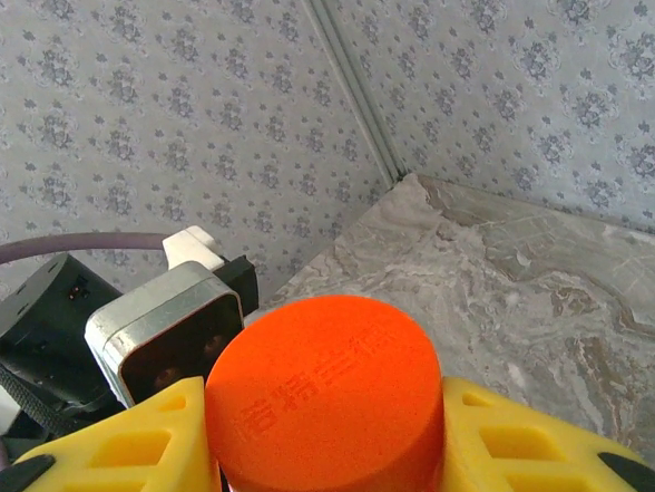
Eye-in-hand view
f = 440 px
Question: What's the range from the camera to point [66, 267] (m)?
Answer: ~0.195 meters

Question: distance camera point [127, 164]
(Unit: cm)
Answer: ~67.5 centimeters

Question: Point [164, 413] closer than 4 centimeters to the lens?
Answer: No

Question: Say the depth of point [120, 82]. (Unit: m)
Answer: ~0.636 meters

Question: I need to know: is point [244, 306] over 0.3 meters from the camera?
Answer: No

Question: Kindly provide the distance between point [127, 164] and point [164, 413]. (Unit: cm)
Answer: ~68.1 centimeters

